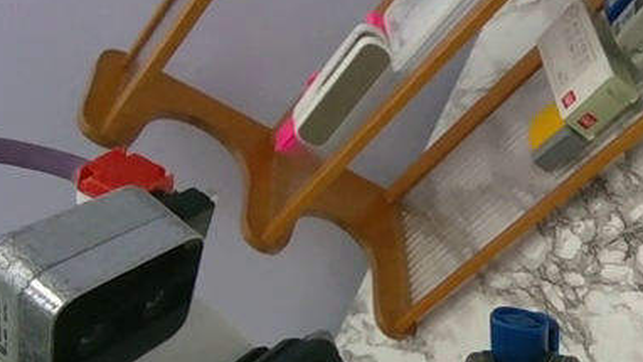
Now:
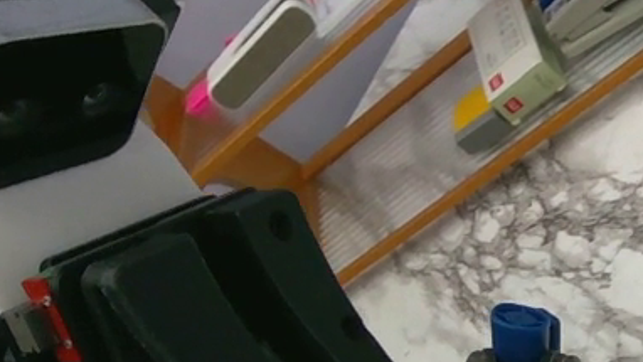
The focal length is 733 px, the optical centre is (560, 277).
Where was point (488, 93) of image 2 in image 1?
[562, 110]
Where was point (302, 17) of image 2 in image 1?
[377, 53]
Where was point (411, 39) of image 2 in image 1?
[482, 58]
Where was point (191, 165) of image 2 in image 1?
[282, 206]
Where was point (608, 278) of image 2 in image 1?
out of view
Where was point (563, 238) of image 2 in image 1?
out of view
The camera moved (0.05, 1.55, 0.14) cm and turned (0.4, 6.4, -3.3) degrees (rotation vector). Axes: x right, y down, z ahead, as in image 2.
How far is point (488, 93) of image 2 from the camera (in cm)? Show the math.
In image 1: (562, 110)
Lens distortion: small
Corrected for the turn = (562, 110) rotated by (-0.4, -6.4, 3.3) degrees = (489, 113)
Parallax in y = 113 - 93 = 20 px
Pixels from centre = 113 - 277 = -164 px
Depth = (focal length × move down - pixels from centre × move ahead) / parallax = (733 × 1.55 - (-164) × 0.14) / 20 = (1136.15 - (-22.96)) / 20 = 1159.11 / 20 = 58.0 cm
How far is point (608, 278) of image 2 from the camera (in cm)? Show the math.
In image 1: out of view, so can't triangulate
Estimated depth ≈ 49.1 cm
